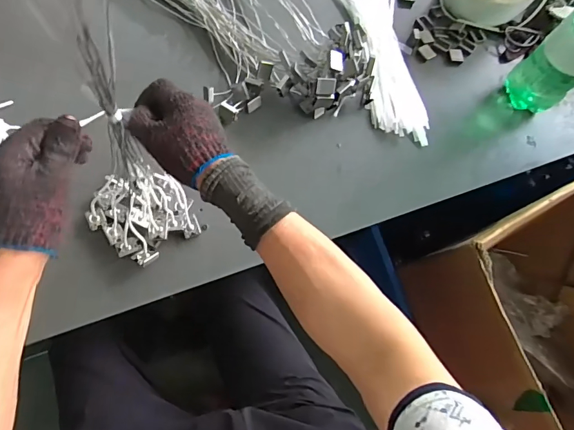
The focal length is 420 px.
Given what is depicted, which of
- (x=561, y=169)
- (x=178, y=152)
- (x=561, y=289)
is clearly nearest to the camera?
(x=178, y=152)

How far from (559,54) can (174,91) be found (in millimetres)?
724

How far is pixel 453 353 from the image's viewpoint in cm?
89.7

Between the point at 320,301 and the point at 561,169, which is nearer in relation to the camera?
the point at 320,301

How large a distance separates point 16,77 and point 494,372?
1010 mm

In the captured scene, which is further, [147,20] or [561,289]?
[561,289]

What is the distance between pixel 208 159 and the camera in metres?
0.425

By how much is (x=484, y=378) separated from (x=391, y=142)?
45.9 centimetres

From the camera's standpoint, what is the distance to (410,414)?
1.077 feet

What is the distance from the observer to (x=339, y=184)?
773 mm

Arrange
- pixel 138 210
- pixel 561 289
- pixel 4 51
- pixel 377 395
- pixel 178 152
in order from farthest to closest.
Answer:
pixel 561 289 → pixel 4 51 → pixel 138 210 → pixel 178 152 → pixel 377 395

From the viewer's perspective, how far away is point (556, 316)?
1.198m

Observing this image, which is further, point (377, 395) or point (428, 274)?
point (428, 274)

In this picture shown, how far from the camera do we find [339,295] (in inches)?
15.60

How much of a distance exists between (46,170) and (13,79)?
51.8cm

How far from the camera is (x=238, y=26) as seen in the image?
2.768ft

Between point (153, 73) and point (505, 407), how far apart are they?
865 mm

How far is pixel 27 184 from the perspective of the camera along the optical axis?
343 mm

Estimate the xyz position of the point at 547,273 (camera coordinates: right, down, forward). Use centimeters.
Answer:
(72.0, 15.5, 126.0)

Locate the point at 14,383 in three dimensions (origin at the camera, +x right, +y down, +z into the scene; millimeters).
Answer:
(-243, 148, 364)

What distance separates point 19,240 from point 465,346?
2.586ft

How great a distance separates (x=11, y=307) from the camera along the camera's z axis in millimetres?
348

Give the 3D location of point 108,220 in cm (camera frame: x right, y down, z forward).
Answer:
(-29.2, 0.6, 65.9)
